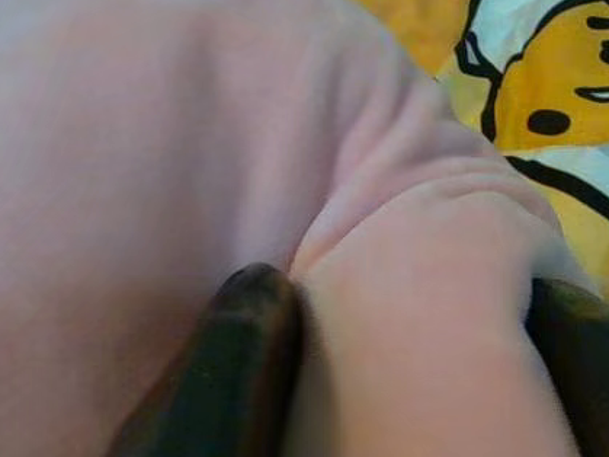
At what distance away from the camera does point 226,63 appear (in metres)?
0.12

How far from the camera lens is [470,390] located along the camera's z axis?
0.227 feet

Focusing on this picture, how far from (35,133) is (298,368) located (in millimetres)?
55

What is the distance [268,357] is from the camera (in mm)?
75

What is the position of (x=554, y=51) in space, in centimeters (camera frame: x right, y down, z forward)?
(9.8, -6.9, 22.6)

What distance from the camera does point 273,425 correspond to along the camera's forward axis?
0.241ft

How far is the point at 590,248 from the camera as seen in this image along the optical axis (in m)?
0.17

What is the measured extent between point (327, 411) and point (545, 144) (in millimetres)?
154

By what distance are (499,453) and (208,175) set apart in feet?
0.22

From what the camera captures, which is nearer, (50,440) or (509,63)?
(50,440)

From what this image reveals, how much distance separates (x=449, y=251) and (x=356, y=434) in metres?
0.03

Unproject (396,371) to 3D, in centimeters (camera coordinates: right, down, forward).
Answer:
(1.2, 1.9, 7.5)

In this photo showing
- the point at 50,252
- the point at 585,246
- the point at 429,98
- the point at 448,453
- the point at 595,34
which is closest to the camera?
the point at 448,453

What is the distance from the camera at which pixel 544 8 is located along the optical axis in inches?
9.60

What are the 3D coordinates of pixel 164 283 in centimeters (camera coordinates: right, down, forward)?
(-2.2, 0.9, 9.5)

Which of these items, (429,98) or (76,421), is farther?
(429,98)

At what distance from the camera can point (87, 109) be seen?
0.10 meters

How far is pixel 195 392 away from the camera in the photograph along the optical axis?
0.07 metres

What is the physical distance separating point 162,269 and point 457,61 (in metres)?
0.19

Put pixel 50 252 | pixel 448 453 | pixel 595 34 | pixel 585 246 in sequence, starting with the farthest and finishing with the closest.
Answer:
pixel 595 34
pixel 585 246
pixel 50 252
pixel 448 453

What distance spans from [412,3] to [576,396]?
9.73 inches

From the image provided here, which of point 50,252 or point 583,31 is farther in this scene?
point 583,31

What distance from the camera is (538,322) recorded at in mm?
83
